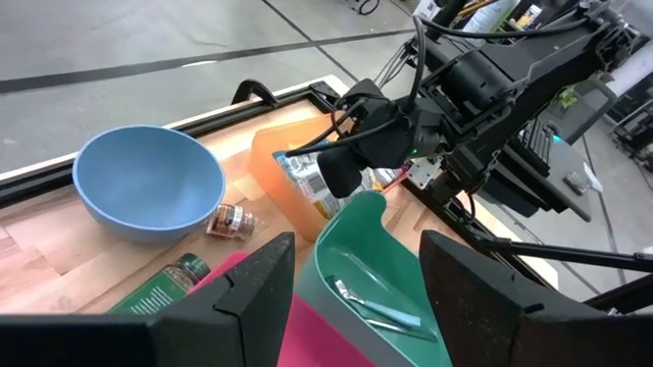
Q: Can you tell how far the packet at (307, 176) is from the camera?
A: 50.0 centimeters
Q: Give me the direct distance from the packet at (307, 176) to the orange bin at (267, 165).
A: 6.2 centimeters
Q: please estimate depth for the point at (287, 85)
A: 237.6 centimeters
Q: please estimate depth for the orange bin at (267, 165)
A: 49.6 centimeters
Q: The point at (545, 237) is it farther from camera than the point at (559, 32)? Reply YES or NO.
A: YES
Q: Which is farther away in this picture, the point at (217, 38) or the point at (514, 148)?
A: the point at (217, 38)
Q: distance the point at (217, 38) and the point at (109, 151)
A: 228.6 centimeters
